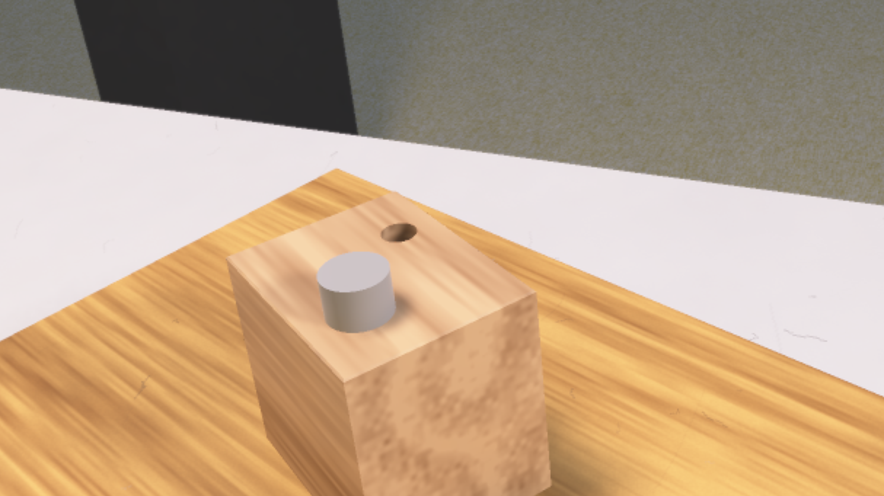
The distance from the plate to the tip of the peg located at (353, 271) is 11mm.
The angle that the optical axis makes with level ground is 32 deg.
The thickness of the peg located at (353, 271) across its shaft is 16mm.
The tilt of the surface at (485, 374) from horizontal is 90 deg.
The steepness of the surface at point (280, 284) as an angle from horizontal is 0 deg.
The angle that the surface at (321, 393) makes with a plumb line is 0 deg.
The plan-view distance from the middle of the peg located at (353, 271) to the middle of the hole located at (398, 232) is 33mm.
